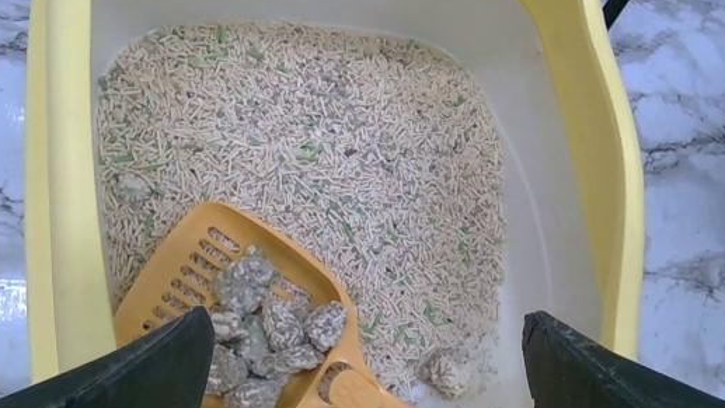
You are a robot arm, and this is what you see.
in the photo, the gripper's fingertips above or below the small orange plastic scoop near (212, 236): below
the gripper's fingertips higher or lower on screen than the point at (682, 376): higher
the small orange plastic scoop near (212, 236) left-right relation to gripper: left
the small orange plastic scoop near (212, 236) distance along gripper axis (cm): 12.2
